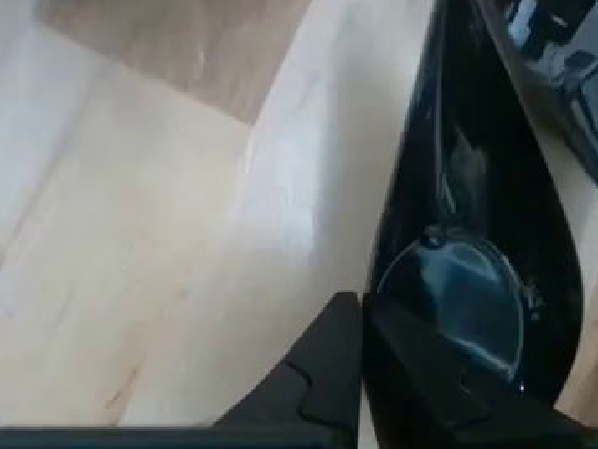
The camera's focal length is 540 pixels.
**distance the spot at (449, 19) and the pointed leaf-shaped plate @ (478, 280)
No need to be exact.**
5 centimeters

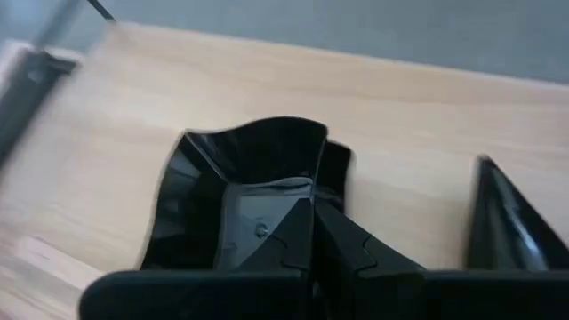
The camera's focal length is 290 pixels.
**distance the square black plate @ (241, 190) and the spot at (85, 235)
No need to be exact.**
13 centimeters

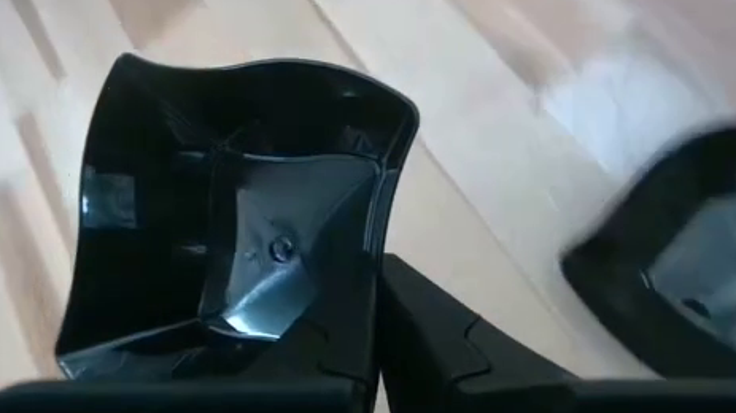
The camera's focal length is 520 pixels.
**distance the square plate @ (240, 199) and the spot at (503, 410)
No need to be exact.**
9 centimeters

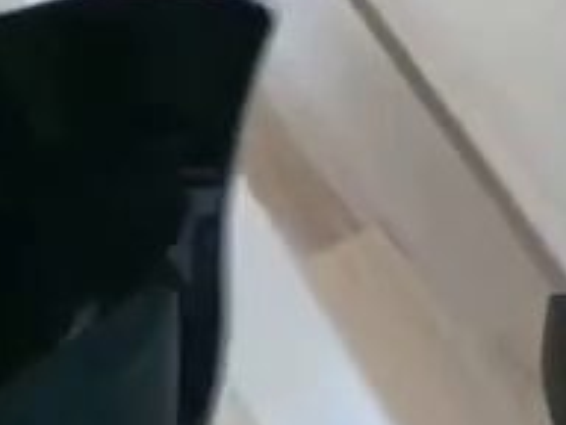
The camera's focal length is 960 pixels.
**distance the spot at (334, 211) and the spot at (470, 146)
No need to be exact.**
15 centimeters

